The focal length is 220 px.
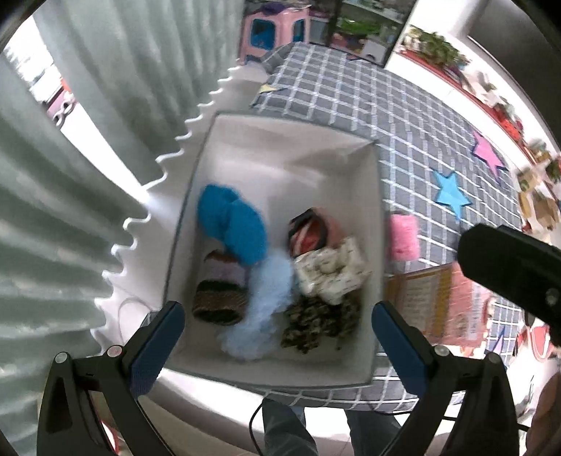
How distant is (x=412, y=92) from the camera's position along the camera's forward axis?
1.409 ft

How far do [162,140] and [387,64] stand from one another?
1.599 metres

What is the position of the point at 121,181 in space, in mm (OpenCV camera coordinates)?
(-645, -198, 729)

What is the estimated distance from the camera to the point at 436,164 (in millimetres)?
371

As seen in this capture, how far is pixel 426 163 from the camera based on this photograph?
367 mm

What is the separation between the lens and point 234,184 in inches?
12.03

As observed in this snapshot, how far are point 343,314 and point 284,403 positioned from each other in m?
0.153

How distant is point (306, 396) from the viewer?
0.734ft

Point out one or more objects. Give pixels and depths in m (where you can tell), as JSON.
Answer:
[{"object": "leopard-print cloth", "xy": [319, 322], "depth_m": 0.216}, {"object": "polka-dot cloth", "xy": [330, 269], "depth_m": 0.245}, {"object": "white storage box", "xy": [376, 224], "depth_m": 0.230}, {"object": "bright blue fleece", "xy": [232, 224], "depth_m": 0.223}, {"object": "pink stool", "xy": [272, 31]}]

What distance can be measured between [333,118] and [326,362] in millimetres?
388

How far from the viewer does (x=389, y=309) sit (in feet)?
0.293

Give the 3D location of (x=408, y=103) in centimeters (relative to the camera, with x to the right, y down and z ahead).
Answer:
(31.1, -30.8, 41.8)

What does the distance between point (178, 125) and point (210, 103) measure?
0.285 meters

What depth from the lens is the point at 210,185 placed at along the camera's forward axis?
0.759 ft

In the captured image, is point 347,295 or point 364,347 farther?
point 347,295

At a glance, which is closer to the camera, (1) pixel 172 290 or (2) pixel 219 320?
(1) pixel 172 290

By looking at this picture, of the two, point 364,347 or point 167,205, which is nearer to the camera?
point 364,347

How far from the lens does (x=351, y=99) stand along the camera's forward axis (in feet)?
1.282
